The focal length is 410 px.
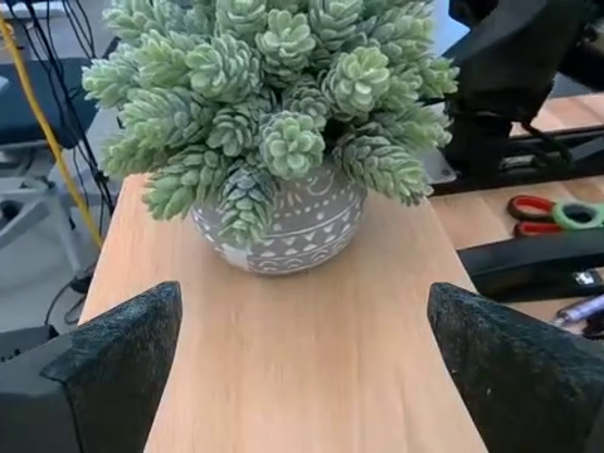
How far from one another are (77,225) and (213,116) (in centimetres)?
160.6

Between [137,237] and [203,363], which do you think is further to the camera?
[137,237]

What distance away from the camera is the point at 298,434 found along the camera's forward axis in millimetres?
153

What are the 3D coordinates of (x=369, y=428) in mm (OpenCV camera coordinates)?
(25, 76, 155)

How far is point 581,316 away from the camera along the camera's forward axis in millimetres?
354

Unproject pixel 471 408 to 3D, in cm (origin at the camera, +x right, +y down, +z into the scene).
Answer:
(3.8, 4.1, 9.3)

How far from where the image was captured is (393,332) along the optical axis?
0.607 feet

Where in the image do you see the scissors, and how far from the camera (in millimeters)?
[571,210], 425 millimeters

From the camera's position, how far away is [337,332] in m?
0.185

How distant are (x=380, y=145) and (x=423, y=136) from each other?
0.019m

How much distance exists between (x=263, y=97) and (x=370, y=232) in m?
0.116

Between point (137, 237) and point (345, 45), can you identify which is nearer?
point (345, 45)

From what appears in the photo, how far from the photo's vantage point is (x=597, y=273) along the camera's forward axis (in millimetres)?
380

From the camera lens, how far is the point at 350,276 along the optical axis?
209 millimetres

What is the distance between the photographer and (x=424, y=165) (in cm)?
48.5

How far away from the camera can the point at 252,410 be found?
160mm

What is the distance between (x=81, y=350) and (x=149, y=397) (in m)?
0.026

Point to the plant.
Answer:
[269,113]
